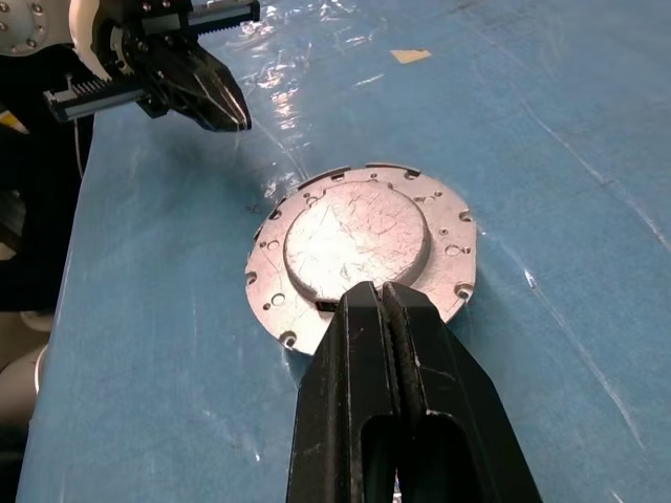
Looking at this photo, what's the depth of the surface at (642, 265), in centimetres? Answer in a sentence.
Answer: In camera coordinates, the surface at (642, 265) has a depth of 17.6 centimeters.
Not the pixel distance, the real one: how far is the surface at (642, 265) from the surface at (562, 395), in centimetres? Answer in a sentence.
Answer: In the real scene, the surface at (642, 265) and the surface at (562, 395) are separated by 7.2 centimeters, point to point.
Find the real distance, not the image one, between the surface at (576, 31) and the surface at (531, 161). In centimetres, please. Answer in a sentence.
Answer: distance from the surface at (576, 31) to the surface at (531, 161) is roughly 14.6 centimeters
